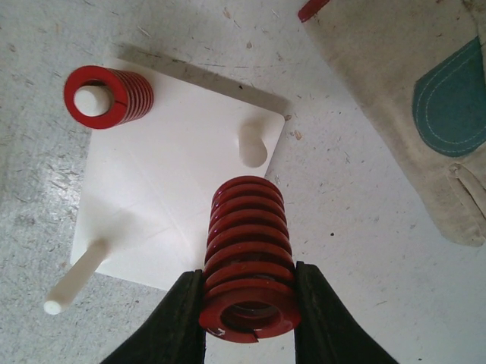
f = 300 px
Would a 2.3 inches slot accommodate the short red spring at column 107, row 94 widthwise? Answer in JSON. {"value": true}
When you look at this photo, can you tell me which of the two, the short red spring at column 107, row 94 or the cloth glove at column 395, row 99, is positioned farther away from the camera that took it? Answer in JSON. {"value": "cloth glove"}
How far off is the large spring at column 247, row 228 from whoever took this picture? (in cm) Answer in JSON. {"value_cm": 9.4}
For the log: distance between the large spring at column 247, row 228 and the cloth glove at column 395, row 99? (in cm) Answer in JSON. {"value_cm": 16.0}
